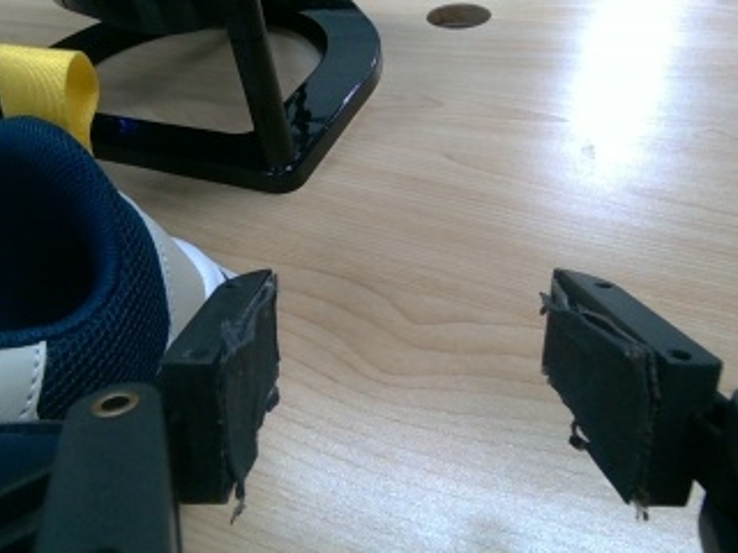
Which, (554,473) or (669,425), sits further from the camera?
(554,473)

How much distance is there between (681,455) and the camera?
0.07m

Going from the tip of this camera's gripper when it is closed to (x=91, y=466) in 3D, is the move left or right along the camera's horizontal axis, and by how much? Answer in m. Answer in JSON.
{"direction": "left", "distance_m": 0.040}

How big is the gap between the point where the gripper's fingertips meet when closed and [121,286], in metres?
0.07

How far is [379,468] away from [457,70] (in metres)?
0.27

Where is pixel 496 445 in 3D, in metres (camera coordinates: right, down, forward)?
(0.042, 0.055, 0.163)

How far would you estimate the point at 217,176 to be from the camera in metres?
0.27

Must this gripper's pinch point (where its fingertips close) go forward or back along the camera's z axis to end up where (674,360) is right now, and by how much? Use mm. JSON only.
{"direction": "back", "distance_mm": 44}

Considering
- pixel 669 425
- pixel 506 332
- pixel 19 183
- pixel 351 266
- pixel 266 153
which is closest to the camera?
pixel 669 425

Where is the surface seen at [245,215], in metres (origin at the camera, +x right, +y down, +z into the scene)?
(-0.061, -0.030, 0.250)

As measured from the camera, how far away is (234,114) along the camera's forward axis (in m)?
0.32

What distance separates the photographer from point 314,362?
0.19 metres

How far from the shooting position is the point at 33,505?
6.0cm

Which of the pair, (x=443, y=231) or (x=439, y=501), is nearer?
(x=439, y=501)

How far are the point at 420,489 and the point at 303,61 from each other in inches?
12.02

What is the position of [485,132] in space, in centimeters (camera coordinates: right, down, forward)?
(6.5, -8.1, 28.1)

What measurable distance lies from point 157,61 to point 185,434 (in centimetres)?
38.5

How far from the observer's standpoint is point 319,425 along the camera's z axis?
0.17m

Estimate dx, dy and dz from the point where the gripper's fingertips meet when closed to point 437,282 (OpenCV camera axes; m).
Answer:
(0.020, -0.004, 0.099)

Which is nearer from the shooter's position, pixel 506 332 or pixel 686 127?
pixel 506 332

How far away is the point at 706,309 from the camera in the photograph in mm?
191

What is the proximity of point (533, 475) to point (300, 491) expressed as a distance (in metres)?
0.07

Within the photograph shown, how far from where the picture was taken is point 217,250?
0.23m

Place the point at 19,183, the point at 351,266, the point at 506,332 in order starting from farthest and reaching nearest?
1. the point at 351,266
2. the point at 506,332
3. the point at 19,183

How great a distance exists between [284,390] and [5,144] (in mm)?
113

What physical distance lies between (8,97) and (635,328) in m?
0.15

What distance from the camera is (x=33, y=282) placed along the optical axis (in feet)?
0.47
